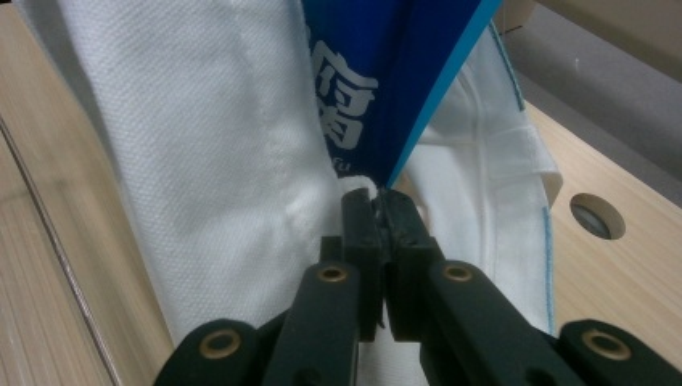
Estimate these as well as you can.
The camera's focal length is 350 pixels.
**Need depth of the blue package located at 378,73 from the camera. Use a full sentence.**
By my estimate, the blue package located at 378,73 is 12.3 centimeters from the camera.

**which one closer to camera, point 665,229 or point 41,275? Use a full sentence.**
Comparing point 665,229 with point 41,275, the nearer to the camera is point 41,275.

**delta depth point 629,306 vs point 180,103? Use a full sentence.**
Taking point 180,103 as the reference, point 629,306 is farther away by 16.7 centimeters.

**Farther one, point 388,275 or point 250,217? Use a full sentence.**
Measured from the camera, the farther of point 388,275 and point 250,217 is point 250,217.

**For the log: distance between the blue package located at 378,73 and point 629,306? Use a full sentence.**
Measured in 3D, the distance from the blue package located at 378,73 to point 629,306 is 27.5 centimeters.

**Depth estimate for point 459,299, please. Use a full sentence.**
The z-distance from the camera to point 459,299 is 6.3 centimeters.

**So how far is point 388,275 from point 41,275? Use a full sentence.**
Going straight from point 388,275 to point 41,275 covers 24.6 centimeters.

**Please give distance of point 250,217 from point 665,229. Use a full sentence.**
The Euclidean distance from point 250,217 to point 665,229 measures 37.2 centimeters.

